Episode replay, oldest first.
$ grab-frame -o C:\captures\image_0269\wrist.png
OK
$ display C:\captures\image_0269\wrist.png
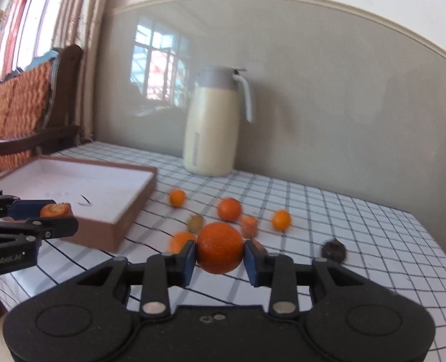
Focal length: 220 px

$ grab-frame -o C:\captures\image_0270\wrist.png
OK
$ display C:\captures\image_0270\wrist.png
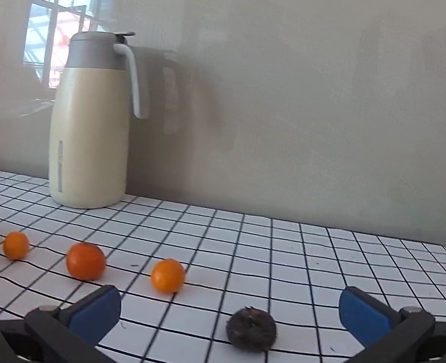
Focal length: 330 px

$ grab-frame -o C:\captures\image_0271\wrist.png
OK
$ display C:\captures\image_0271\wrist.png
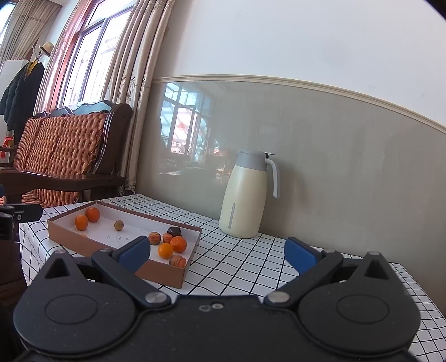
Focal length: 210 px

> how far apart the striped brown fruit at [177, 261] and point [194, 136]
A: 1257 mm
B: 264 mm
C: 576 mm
C
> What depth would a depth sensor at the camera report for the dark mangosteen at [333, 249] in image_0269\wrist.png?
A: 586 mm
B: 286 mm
B
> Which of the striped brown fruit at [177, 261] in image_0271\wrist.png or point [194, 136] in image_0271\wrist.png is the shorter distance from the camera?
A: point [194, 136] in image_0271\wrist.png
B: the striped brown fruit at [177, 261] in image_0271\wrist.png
B
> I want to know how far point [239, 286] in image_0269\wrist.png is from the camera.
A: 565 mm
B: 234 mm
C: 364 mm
B
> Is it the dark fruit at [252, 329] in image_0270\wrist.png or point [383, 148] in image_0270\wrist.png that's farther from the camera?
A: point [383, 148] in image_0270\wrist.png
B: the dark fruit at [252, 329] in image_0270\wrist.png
A
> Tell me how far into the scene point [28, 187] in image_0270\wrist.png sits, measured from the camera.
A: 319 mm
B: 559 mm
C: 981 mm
B
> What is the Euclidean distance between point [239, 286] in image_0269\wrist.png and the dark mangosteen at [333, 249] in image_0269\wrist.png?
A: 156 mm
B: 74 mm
A
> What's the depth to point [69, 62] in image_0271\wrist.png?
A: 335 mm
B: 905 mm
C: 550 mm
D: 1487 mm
D
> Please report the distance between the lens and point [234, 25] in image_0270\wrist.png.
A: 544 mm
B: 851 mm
A
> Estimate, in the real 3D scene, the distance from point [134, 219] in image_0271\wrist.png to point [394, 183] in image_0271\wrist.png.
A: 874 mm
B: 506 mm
A
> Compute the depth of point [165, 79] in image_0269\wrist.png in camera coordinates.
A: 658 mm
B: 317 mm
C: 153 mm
A
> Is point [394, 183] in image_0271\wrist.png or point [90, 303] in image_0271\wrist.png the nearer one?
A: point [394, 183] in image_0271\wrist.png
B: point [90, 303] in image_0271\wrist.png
B
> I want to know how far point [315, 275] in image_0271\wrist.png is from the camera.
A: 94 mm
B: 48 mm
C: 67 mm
C
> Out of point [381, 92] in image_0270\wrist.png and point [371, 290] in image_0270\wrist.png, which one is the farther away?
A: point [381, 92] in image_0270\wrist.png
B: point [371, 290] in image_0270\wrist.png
A
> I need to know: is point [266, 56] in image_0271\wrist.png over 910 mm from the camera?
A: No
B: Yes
A
